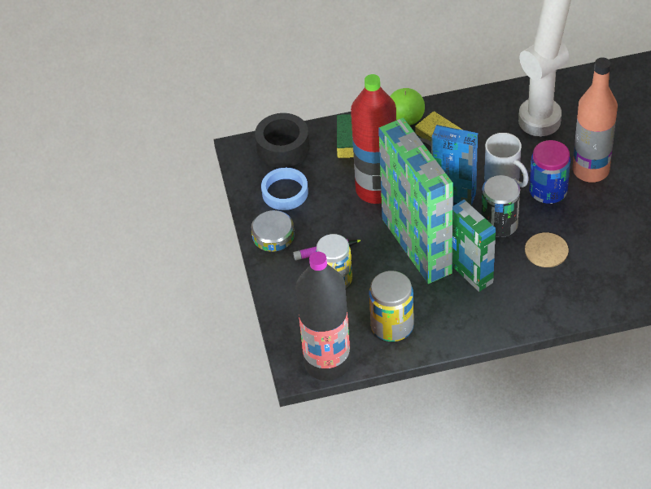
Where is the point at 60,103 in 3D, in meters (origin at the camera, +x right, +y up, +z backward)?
(-0.729, 0.389, -4.415)

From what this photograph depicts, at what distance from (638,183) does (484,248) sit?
1.438 ft

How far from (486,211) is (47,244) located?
1395 millimetres

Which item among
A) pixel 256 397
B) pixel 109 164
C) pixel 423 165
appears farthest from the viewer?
pixel 109 164

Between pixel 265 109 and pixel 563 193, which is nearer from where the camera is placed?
pixel 563 193

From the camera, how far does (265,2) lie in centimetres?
462.8

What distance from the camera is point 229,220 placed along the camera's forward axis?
4.115 m

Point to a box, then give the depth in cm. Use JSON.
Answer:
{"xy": [473, 245], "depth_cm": 302.9}

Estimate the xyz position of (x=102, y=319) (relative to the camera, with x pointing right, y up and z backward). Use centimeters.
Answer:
(-54.8, -18.5, -393.4)

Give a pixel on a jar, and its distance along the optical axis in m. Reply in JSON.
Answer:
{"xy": [391, 306], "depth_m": 2.962}

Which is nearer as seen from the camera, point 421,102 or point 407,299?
point 407,299

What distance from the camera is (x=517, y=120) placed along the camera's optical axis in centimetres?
339.6

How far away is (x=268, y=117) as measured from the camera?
3373mm

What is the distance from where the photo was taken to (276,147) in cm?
331.7

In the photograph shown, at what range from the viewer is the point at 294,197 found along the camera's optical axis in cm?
326.0

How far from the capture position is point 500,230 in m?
3.175

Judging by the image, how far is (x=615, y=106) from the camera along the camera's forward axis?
3140 millimetres

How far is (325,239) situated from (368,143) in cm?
21.2

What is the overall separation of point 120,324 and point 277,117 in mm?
823
